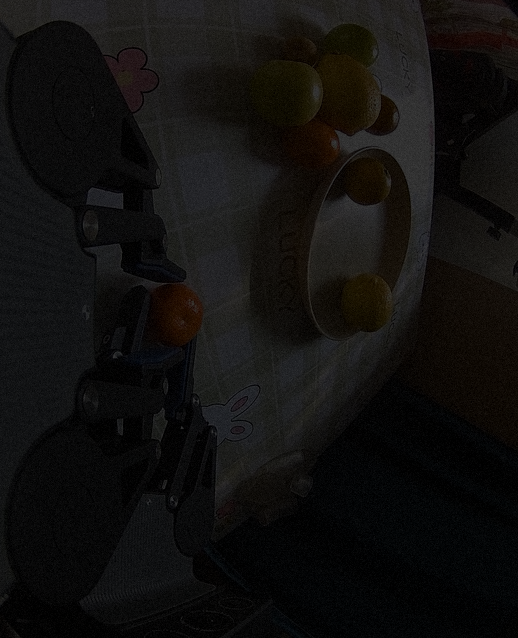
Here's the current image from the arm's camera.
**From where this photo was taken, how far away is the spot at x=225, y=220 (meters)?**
0.188

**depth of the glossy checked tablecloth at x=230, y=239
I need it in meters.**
0.196

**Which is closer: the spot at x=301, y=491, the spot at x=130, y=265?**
spot at x=130, y=265

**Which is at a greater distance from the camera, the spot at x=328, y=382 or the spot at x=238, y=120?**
spot at x=328, y=382

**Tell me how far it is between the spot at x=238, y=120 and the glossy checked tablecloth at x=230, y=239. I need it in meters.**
0.081

